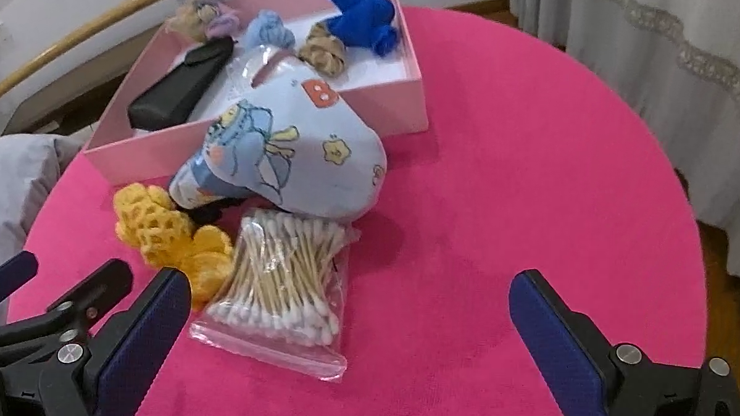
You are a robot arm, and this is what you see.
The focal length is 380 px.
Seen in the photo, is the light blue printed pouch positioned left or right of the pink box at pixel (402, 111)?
left
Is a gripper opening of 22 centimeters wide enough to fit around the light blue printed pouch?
yes
